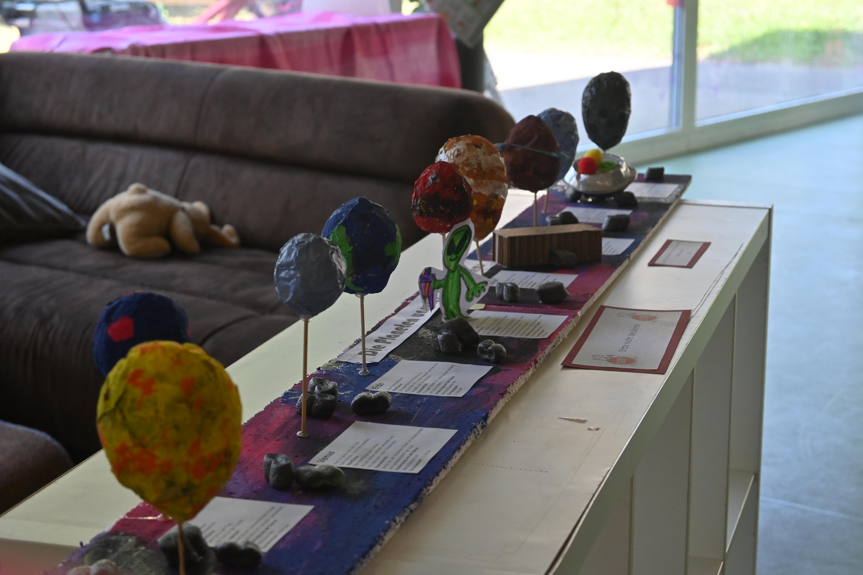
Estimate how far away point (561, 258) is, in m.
2.041
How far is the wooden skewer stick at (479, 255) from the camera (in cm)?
197.3
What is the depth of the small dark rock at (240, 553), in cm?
114.3
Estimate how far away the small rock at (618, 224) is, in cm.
227.0
